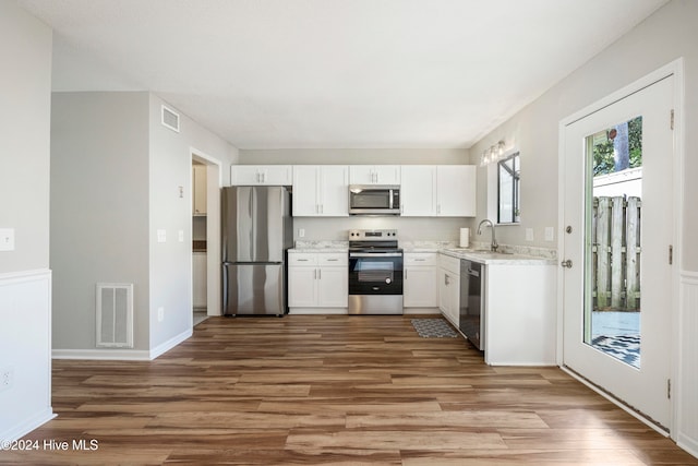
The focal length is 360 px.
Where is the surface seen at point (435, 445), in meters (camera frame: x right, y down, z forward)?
(0.46, 1.13, 1.92)

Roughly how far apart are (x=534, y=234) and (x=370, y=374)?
78.7 inches

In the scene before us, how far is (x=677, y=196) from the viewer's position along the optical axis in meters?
1.91

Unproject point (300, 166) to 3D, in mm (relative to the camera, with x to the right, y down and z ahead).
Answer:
(-700, -960, 5219)

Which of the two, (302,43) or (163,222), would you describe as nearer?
(302,43)

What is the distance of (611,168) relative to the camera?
245 cm

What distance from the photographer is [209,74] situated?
290cm

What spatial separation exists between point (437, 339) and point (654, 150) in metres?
2.51

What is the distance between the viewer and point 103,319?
3215 mm

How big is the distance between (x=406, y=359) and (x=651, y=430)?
1686 millimetres

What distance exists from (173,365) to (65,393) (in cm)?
75

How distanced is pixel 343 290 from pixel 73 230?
10.1ft

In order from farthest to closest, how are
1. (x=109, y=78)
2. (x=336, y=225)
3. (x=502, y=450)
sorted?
(x=336, y=225), (x=109, y=78), (x=502, y=450)

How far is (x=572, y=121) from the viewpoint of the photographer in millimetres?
2830

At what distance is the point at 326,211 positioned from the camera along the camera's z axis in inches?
206

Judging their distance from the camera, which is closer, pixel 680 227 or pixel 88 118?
pixel 680 227

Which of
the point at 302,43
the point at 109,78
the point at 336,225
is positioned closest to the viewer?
the point at 302,43

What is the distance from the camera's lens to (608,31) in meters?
2.24

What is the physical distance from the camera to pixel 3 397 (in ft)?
6.32

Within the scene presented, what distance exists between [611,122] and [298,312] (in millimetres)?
4093

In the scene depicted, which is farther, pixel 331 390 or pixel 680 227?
pixel 331 390

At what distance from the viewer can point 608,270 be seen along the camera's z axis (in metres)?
2.49

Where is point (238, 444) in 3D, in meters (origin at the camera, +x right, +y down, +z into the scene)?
(-0.59, 1.13, 1.93)
